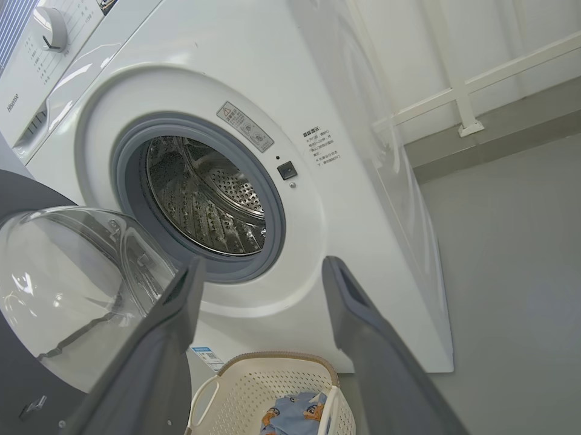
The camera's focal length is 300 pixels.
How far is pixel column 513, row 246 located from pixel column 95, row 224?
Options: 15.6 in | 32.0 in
32.0 in
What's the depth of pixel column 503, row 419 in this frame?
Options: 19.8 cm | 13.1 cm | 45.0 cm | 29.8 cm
45.0 cm
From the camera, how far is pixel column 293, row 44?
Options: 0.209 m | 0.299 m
0.299 m
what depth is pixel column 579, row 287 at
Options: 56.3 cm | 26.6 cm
56.3 cm
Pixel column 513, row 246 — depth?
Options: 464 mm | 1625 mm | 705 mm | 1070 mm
705 mm
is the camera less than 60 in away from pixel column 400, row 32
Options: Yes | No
Yes
